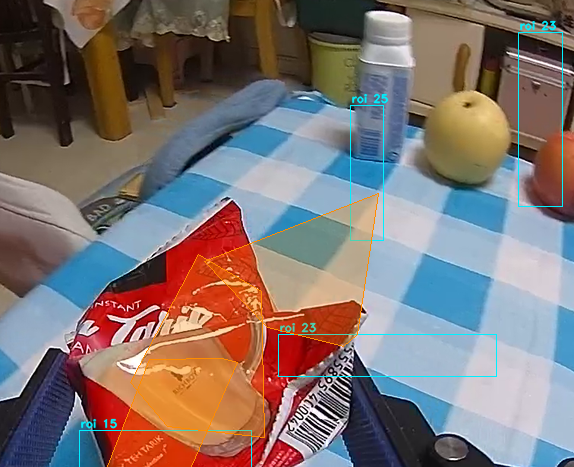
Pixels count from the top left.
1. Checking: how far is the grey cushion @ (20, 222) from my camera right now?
355 mm
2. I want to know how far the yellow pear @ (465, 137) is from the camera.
376 mm
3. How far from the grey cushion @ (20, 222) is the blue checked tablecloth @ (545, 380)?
416 mm
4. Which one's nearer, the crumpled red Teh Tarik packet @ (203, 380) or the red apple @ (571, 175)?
the crumpled red Teh Tarik packet
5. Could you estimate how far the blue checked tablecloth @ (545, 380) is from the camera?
246 mm
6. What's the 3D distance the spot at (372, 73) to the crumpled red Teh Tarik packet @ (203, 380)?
341 mm
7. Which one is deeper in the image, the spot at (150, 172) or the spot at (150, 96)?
the spot at (150, 96)
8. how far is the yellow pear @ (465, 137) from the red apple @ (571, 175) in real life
102 mm
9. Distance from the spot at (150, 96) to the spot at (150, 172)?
1319 mm
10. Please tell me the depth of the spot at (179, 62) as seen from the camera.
1676 mm
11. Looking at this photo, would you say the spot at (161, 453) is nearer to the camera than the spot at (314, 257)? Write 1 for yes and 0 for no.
1
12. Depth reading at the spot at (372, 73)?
381 mm
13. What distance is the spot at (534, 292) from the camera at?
304 mm
